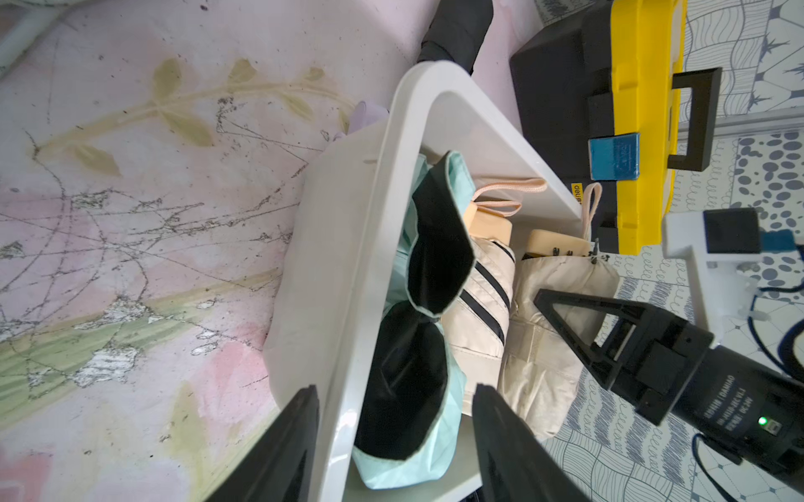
How much do the fingers need to go left or right to get in line with the mint umbrella @ [412, 390], in metres? Format: JSON Positive means right.
=> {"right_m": 0.008}
